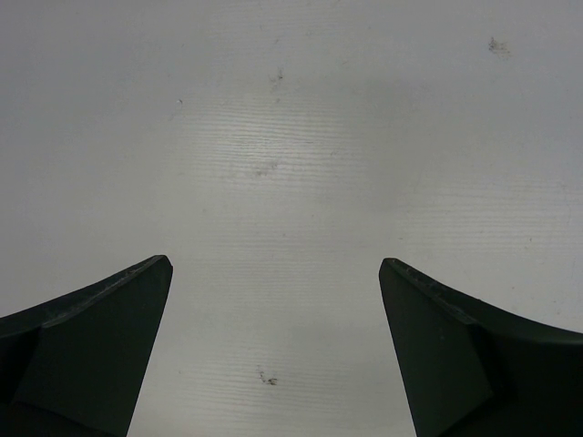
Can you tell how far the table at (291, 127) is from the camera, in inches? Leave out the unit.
12.6

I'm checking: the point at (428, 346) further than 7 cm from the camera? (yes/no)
Yes.

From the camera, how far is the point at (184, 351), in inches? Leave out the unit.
12.7

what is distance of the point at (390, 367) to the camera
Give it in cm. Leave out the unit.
30.5

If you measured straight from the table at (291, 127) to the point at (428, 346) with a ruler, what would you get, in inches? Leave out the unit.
10.0

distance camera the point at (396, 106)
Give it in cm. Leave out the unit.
31.4

